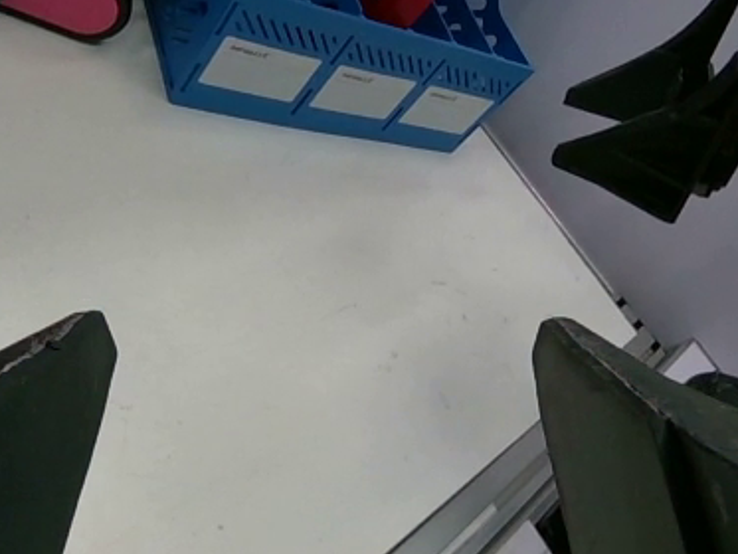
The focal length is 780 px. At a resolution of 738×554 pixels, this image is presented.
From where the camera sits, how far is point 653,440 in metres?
0.09

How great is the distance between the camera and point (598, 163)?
45.9 cm

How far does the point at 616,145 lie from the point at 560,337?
34.2 centimetres

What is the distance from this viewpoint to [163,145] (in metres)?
0.57

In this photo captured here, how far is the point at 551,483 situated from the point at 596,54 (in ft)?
1.55

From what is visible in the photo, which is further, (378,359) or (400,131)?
(400,131)

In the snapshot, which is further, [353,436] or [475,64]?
[475,64]

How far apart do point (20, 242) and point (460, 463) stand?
1.113 feet

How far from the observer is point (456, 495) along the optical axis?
56.0 centimetres

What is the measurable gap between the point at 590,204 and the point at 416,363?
38.8 cm

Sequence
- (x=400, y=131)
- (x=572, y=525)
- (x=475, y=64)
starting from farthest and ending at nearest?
(x=400, y=131), (x=475, y=64), (x=572, y=525)

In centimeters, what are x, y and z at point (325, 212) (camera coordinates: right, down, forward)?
(-3.6, -5.3, 63.8)

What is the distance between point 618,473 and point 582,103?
46.5 cm

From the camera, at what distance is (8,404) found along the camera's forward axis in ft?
0.35

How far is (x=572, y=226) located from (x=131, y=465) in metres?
0.63

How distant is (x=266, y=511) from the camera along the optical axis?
46.4 centimetres

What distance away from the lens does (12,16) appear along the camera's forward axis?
55.0cm

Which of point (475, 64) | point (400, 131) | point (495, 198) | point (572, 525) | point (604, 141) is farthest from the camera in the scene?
point (495, 198)

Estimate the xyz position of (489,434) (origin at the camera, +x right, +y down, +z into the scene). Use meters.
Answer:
(0.094, 0.122, 0.614)

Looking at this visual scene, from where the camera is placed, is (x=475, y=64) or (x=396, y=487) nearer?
(x=396, y=487)

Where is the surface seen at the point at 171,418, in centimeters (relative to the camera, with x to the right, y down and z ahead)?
(-11.7, 8.3, 45.9)

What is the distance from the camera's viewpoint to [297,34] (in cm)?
57.5

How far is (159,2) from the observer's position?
61.7 cm
